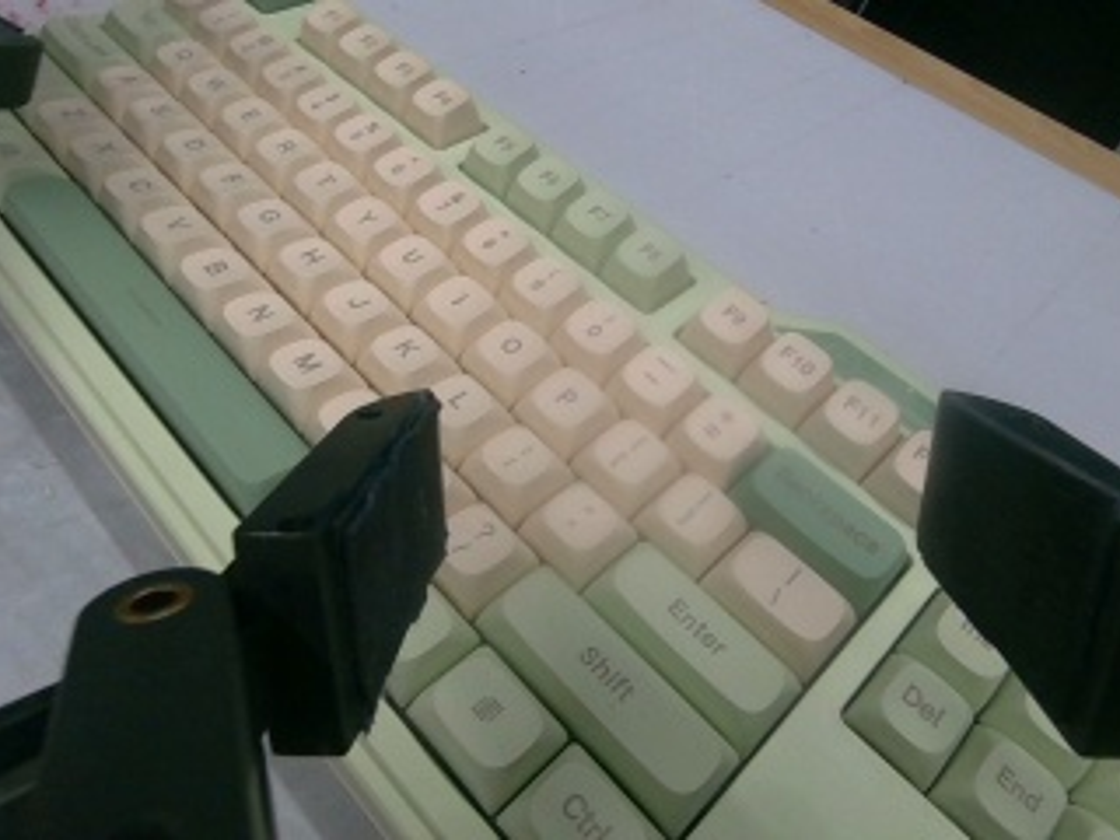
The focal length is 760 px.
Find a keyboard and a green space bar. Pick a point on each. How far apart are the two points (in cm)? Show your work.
Keyboard: at (271, 236), depth ≈ 18.7 cm
Green space bar: at (243, 446), depth ≈ 15.0 cm
Offset across the image ≈ 5.2 cm
Depth offset = 18.7 - 15.0 = 3.7 cm
Total distance = sqrt(offset across the image^2 + depth offset^2) = sqrt(5.2^2 + 3.7^2) = 6.4 cm
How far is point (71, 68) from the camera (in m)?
0.221
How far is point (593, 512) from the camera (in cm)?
15.2
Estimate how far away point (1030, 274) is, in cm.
29.0
